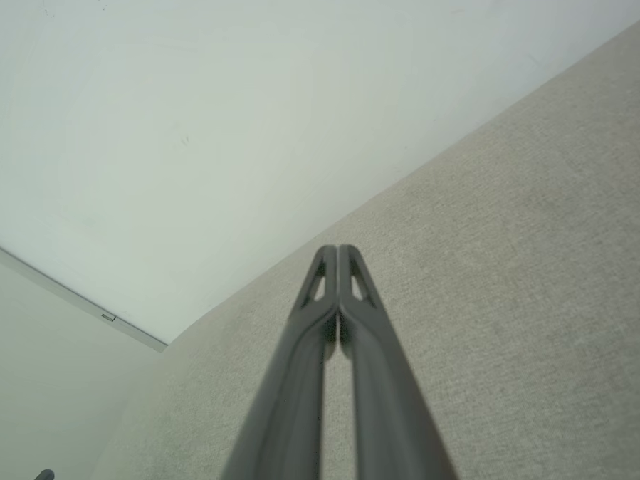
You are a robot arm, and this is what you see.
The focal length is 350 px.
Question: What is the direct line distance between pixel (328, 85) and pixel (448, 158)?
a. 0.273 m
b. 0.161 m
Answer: a. 0.273 m

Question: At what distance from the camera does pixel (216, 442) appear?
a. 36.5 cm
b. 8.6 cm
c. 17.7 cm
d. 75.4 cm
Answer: a. 36.5 cm

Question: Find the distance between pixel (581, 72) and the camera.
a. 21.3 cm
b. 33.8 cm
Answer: b. 33.8 cm

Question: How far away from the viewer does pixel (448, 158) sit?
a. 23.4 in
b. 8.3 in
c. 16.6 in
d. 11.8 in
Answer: c. 16.6 in

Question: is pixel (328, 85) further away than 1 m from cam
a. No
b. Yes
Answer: a. No

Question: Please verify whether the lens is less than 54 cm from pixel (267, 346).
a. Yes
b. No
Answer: a. Yes

